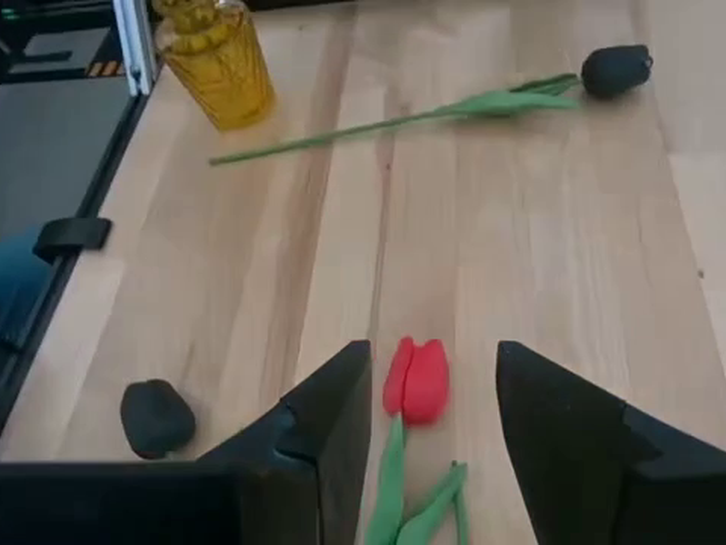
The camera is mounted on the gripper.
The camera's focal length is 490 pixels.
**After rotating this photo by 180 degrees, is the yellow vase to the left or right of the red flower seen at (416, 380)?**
right

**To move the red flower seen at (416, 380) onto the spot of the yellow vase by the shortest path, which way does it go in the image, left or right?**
left

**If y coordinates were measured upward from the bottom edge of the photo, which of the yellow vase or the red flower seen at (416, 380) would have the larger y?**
the yellow vase

